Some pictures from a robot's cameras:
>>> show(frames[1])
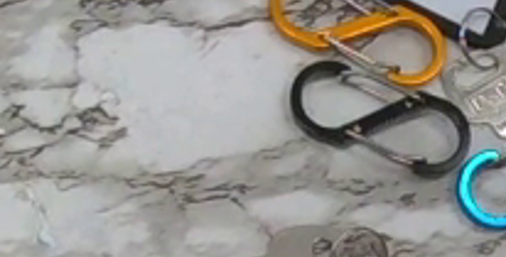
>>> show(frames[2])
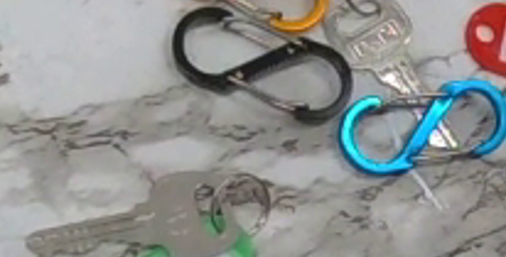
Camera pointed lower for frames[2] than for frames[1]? yes
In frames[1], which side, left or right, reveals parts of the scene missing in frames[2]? left
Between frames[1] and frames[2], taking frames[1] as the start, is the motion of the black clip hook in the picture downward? no
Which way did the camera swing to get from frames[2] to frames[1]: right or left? left
